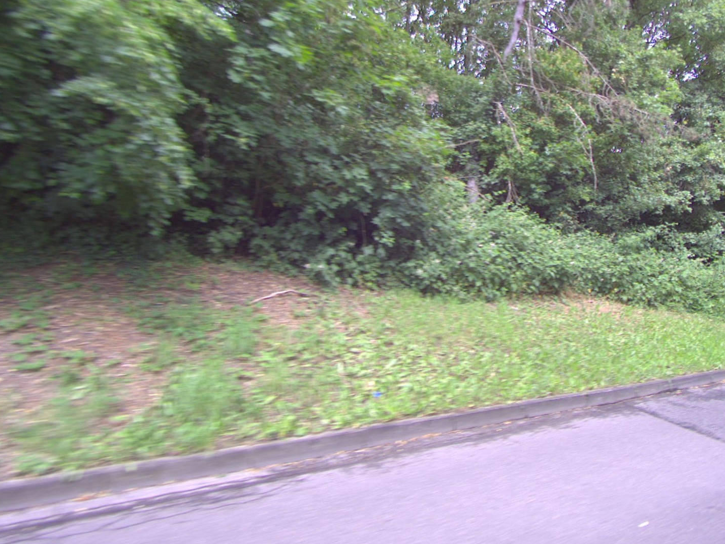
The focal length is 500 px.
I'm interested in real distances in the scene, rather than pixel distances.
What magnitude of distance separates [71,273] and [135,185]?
1.57 meters

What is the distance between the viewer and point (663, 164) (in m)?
13.1

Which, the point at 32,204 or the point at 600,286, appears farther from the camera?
the point at 600,286

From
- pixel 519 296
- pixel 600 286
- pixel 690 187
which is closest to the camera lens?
pixel 519 296

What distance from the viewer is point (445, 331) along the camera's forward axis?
6.76 m

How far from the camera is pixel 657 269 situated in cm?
1187

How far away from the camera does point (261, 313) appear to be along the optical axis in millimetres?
6452

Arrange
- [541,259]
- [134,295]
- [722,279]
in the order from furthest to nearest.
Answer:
1. [722,279]
2. [541,259]
3. [134,295]

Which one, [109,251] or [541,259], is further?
[541,259]

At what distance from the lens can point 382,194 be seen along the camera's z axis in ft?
27.3

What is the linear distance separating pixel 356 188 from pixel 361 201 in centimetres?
23

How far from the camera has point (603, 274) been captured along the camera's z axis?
10.7 meters

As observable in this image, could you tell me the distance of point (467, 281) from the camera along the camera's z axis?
911 centimetres

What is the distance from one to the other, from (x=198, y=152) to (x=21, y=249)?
2571mm

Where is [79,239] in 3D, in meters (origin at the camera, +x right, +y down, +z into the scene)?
(-3.87, -0.43, 7.30)

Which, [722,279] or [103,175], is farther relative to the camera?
[722,279]

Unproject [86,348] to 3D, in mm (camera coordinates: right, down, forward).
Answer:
(-2665, 718, 5136)

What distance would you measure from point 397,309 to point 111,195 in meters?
4.25

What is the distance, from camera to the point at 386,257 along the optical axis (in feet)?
27.4

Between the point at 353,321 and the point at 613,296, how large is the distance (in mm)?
7018

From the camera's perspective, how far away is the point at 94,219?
7.43 metres

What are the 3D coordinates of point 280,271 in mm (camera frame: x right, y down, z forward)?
(-1248, -1, 7871)

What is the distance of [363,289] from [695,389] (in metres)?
4.94
